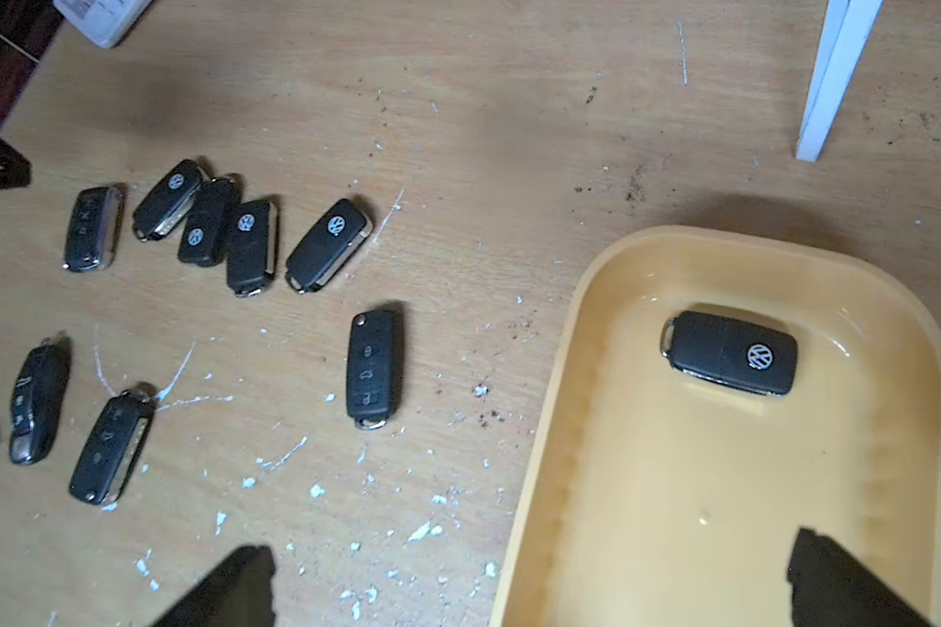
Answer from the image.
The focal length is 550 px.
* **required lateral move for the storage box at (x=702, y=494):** Right
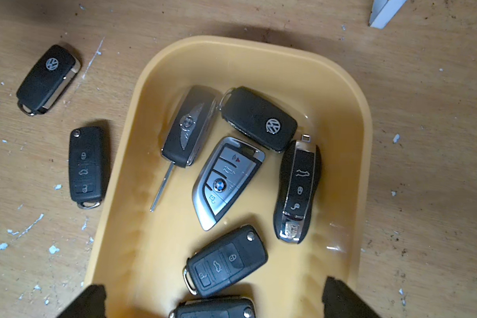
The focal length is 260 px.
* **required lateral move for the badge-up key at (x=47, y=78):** Left
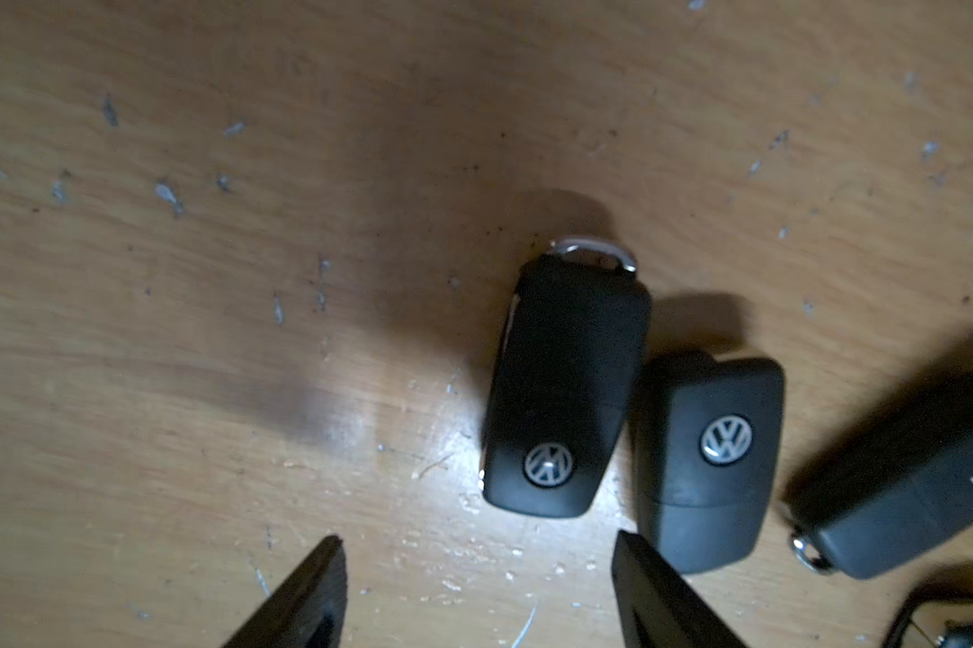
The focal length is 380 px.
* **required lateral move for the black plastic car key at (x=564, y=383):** Right
